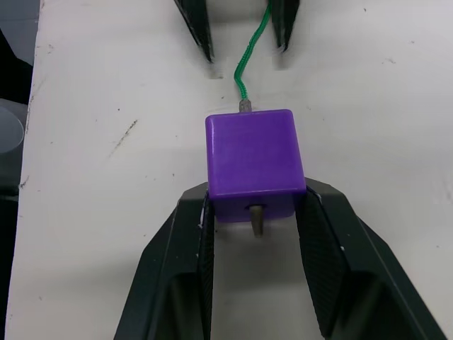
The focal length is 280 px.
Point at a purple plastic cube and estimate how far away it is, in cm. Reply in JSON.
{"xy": [254, 163], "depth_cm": 8.2}
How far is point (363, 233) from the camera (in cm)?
6.4
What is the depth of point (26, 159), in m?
0.11
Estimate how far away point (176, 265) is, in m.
0.06
